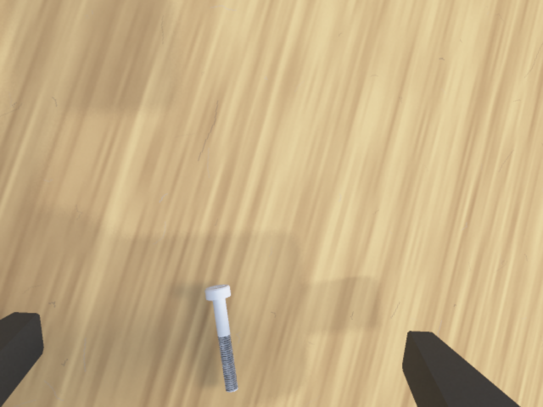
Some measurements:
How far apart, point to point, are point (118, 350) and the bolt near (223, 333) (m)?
Close to 0.031 m.

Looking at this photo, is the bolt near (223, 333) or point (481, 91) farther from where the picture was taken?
The farther one is point (481, 91).

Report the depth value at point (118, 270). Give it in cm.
I'd estimate 13.0 cm.

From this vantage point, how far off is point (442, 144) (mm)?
Point (442, 144) sits about 159 mm away.

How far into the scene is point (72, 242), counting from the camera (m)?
It's 0.127 m away.

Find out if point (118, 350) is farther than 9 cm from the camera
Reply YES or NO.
YES

